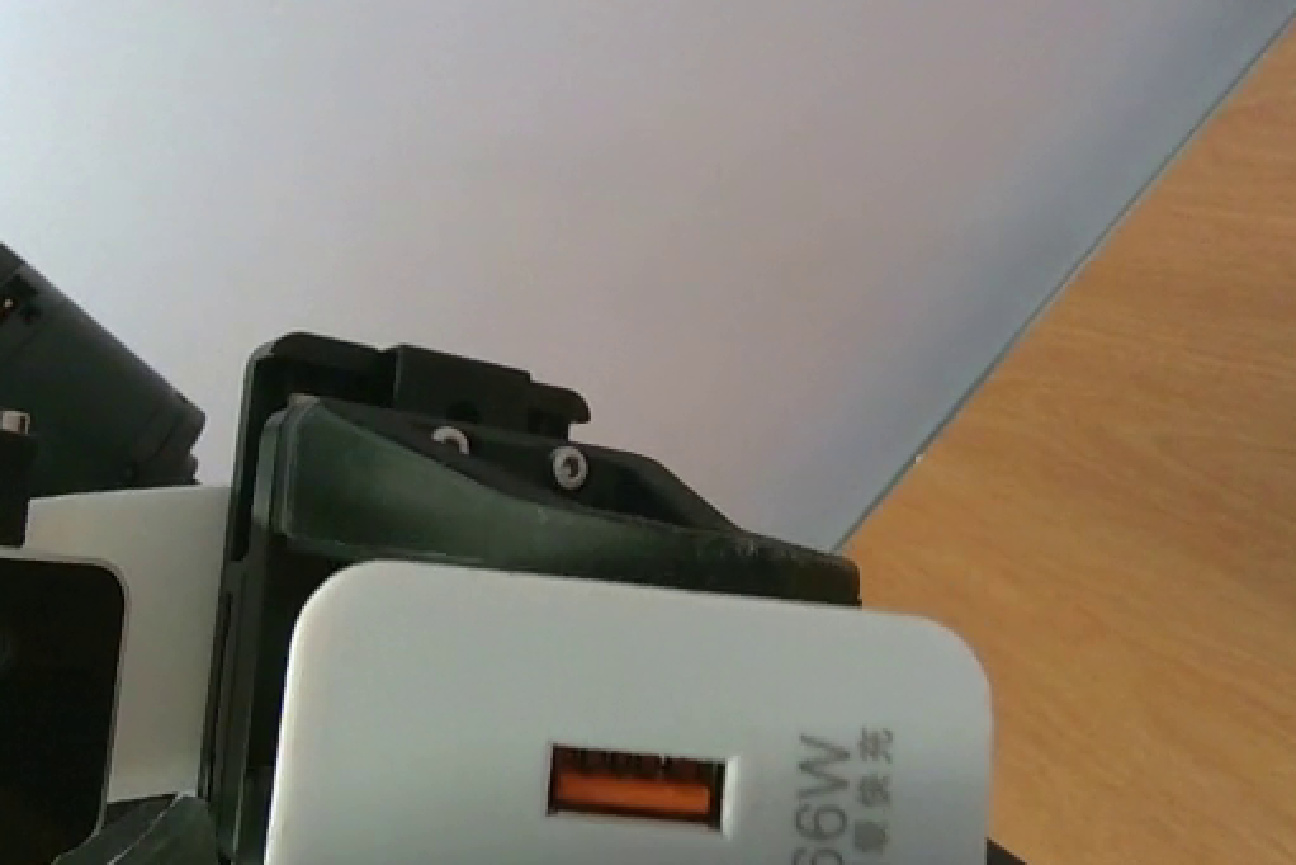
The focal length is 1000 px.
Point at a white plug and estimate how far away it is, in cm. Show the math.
Location: (556, 785)
Edges: (280, 759), (985, 829)
Size in pixels = sqrt((985 - 280)**2 + (829 - 759)**2) = 708 px
Physical size ~ 4.9 cm
Distance = focal length * physical size / size in pixels = 1000 * 4.9 / 708 = 6.9 cm
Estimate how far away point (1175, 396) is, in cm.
49.6
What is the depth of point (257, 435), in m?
0.16
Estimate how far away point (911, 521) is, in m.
0.59
